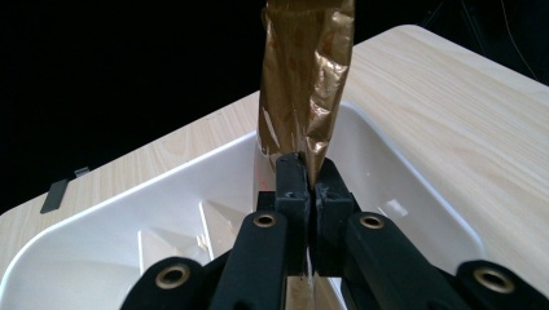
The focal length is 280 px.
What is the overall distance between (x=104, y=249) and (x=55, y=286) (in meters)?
0.033

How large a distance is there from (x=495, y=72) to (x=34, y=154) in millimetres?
1037

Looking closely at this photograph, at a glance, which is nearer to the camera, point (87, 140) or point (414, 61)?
point (414, 61)

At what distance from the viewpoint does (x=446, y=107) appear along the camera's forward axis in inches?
10.89

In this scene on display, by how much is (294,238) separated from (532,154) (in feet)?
0.821

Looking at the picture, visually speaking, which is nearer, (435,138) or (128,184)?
(435,138)

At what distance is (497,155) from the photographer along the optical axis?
0.232 meters

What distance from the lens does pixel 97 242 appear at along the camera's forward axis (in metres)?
0.196

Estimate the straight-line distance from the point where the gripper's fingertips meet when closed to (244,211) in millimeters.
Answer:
128

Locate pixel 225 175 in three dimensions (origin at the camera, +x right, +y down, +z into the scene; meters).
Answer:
(-0.034, 0.014, 0.197)

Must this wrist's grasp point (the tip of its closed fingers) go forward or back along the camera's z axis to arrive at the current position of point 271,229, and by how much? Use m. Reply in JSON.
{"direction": "back", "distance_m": 0.045}

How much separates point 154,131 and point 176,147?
0.583 meters

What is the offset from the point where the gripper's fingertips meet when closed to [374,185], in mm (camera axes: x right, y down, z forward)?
(62, 15, 86)

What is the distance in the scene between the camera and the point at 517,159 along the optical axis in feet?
0.741

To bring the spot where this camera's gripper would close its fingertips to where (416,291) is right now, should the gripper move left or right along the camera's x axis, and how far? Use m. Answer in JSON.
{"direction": "right", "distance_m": 0.016}

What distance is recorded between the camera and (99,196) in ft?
1.055

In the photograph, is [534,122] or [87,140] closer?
[534,122]

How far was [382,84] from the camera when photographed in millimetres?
319

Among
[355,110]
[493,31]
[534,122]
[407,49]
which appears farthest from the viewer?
[493,31]

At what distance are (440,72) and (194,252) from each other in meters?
0.312

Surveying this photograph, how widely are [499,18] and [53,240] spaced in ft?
4.344

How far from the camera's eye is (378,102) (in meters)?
0.304

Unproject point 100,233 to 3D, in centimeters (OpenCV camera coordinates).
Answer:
(-11.9, 5.4, 19.2)

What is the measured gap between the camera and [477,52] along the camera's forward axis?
1059mm

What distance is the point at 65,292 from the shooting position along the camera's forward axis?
18.7 centimetres

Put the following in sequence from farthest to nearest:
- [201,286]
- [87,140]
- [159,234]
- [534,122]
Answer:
1. [87,140]
2. [534,122]
3. [159,234]
4. [201,286]

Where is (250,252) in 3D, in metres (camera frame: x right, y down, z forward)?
(-0.005, 0.021, 0.060)
